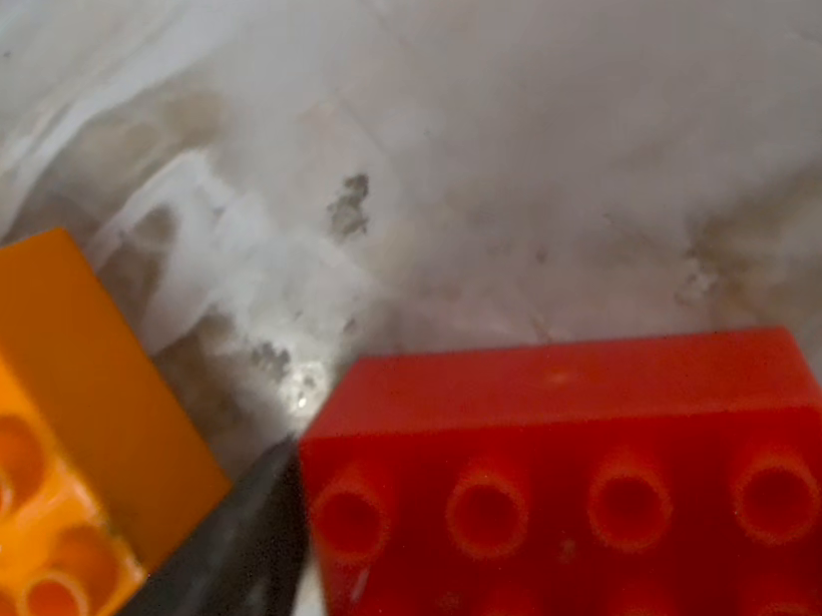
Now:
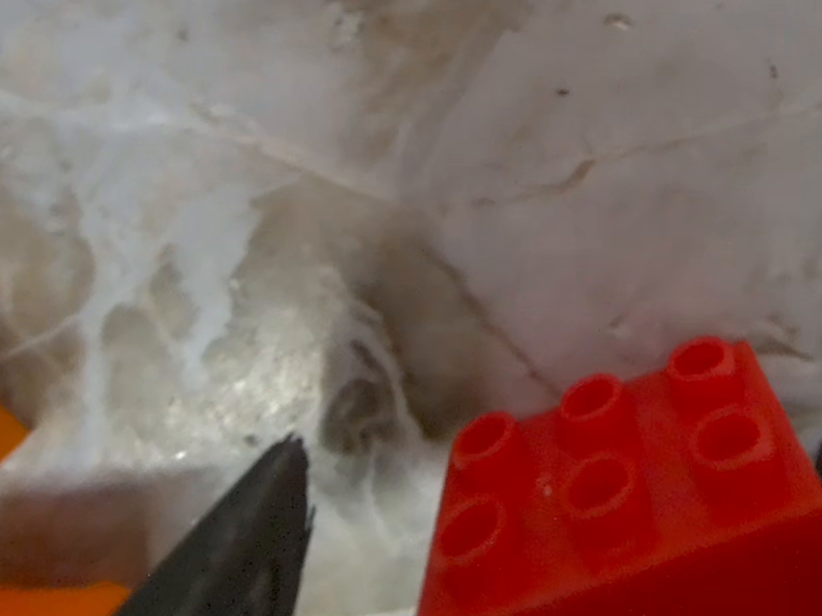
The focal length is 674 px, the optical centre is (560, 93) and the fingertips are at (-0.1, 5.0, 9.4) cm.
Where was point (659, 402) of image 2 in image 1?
out of view
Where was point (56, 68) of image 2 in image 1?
[416, 260]
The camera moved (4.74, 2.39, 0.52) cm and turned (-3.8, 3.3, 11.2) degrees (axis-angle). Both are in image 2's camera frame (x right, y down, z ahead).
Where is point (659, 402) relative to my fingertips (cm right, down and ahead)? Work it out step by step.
Match in image 1: out of view, so can't triangulate
Depth by eye ≈ 9.3 cm
Right of the camera ≈ 1.4 cm
Down from the camera ≈ 4.0 cm
Offset = (right, down, depth) − fingertips = (1.4, 4.0, 9.3) − (-0.1, 5.0, 9.4) = (1.5, -1.0, -0.1) cm
Between the fingers? maybe
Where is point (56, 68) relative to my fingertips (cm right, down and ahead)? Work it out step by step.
Match in image 1: (416, 260)
Lens distortion: small
With the camera's turn undone = (416, 260) rotated by (3.8, -3.3, -11.2) degrees = (409, 244)
Disparity in x = 409 − 56 = 353 px
Pixels from centre = 409 − 560 = -151 px
Depth = (focal length × move right − pixels from centre × move ahead) ÷ disparity = (674 × 4.74 − (-151) × 0.52) ÷ 353 = (3194.76 − (-78.52)) ÷ 353 = 3273.28 ÷ 353 = 9.3 cm
Right of the camera = (x − centre x) × depth ÷ focal length = (56 − 560) × 9.3 ÷ 674 = -7.0 cm
Down from the camera = (y − centre y) × depth ÷ focal length = (68 − 93) × 9.3 ÷ 674 = -0.3 cm
Offset = (right, down, depth) − fingertips = (-7.0, -0.3, 9.3) − (-0.1, 5.0, 9.4) = (-6.9, -5.3, -0.1) cm
Between the fingers? no
